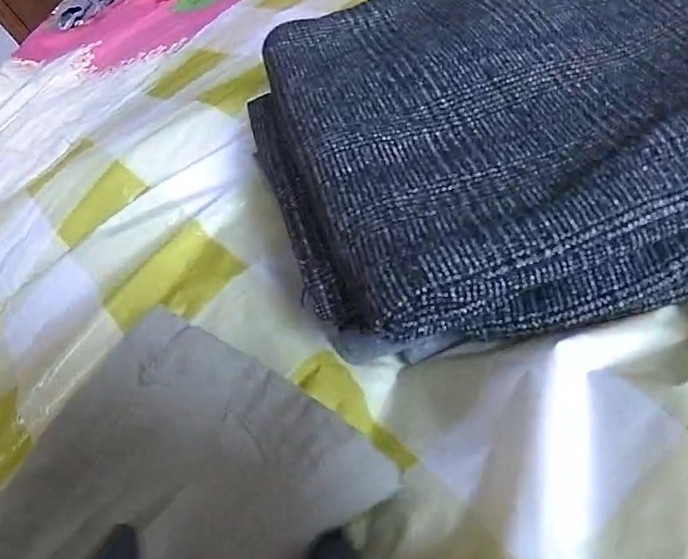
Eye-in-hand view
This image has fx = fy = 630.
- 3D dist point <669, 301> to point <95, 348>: 22 centimetres
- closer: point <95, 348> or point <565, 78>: Point <565, 78>
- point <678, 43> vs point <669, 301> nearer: Point <669, 301>
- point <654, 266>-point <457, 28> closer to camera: Point <654, 266>
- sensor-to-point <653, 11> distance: 22 centimetres
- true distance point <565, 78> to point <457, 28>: 5 centimetres
